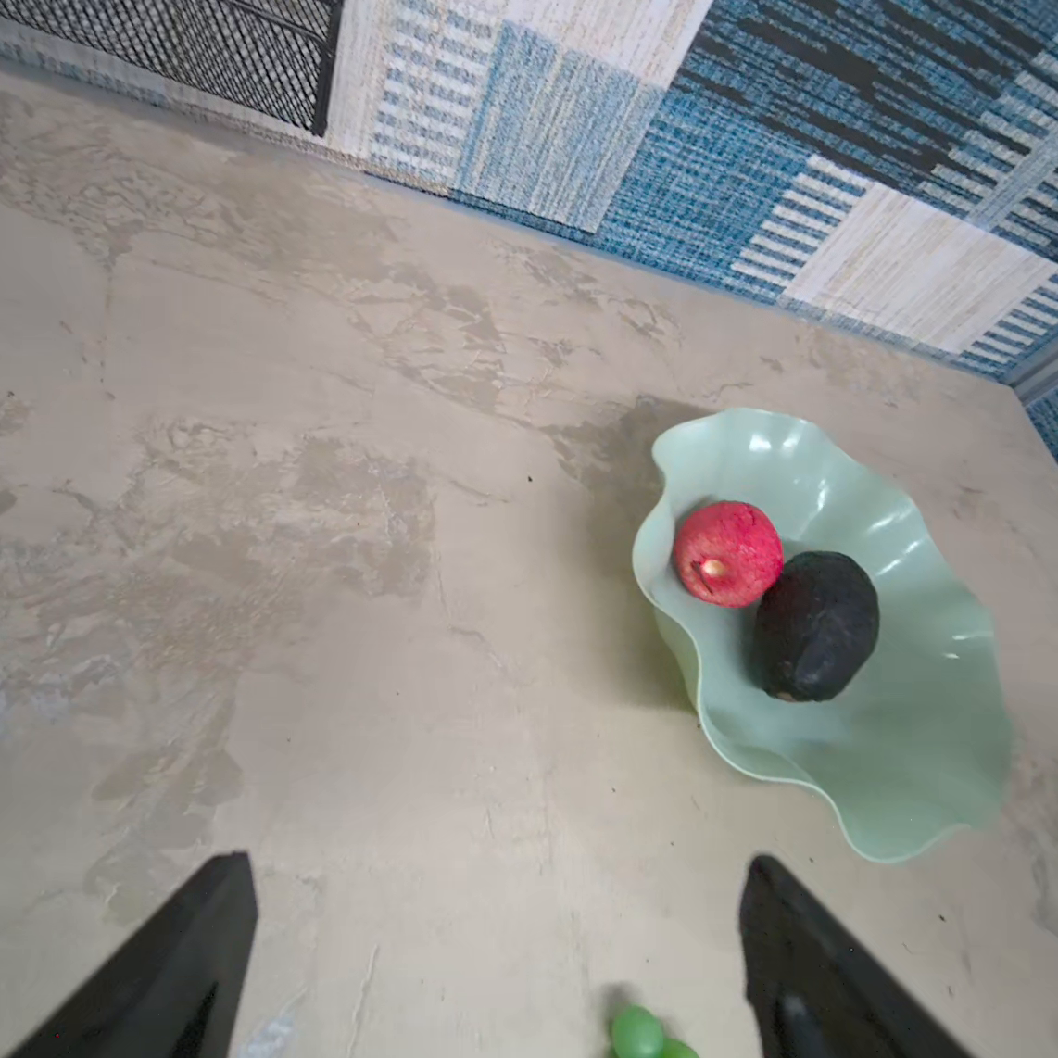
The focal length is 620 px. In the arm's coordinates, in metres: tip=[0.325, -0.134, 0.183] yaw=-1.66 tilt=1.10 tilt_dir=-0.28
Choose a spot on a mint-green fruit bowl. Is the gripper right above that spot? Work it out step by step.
Mint-green fruit bowl: at (906, 750)
Where the gripper would land: (318, 956)
Offset right in the picture ~ 0.288 m
Offset up in the picture ~ 0.087 m
Picture right, in the arm's axes = (cos(yaw), sin(yaw)) = (cos(-1.66), sin(-1.66)) = (-0.089, -0.996)
Picture up, in the arm's axes = (-sin(yaw), cos(yaw)) = (0.996, -0.089)
Move = offset right * picture right + offset up * picture up = 0.288 * (-0.089, -0.996) + 0.087 * (0.996, -0.089) = (0.061, -0.295) m
Target = tip + move = (0.325, -0.134) + (0.061, -0.295) = (0.386, -0.429) m
Distance to move = sqrt(0.061**2 + (-0.295)**2) = 0.301 m
Lined up (within 0.02 m)? 0.301 >= 0.02, so no
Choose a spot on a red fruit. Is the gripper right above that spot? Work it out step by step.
Red fruit: at (726, 542)
Where the gripper would land: (318, 956)
Offset right in the picture ~ 0.182 m
Offset up in the picture ~ 0.176 m
Picture right, in the arm's axes = (cos(yaw), sin(yaw)) = (cos(-1.66), sin(-1.66)) = (-0.089, -0.996)
Picture up, in the arm's axes = (-sin(yaw), cos(yaw)) = (0.996, -0.089)
Move = offset right * picture right + offset up * picture up = 0.182 * (-0.089, -0.996) + 0.176 * (0.996, -0.089) = (0.159, -0.197) m
Target = tip + move = (0.325, -0.134) + (0.159, -0.197) = (0.484, -0.331) m
Distance to move = sqrt(0.159**2 + (-0.197)**2) = 0.253 m
Lined up (within 0.02 m)? 0.253 >= 0.02, so no
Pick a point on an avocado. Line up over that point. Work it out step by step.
Avocado: at (813, 638)
Where the gripper would land: (318, 956)
Offset right in the picture ~ 0.224 m
Offset up in the picture ~ 0.130 m
Picture right, in the arm's axes = (cos(yaw), sin(yaw)) = (cos(-1.66), sin(-1.66)) = (-0.089, -0.996)
Picture up, in the arm's axes = (-sin(yaw), cos(yaw)) = (0.996, -0.089)
Move = offset right * picture right + offset up * picture up = 0.224 * (-0.089, -0.996) + 0.130 * (0.996, -0.089) = (0.110, -0.235) m
Target = tip + move = (0.325, -0.134) + (0.110, -0.235) = (0.435, -0.369) m
Distance to move = sqrt(0.110**2 + (-0.235)**2) = 0.259 m
Lined up to begin with (within 0.02 m)? 0.259 >= 0.02, so no
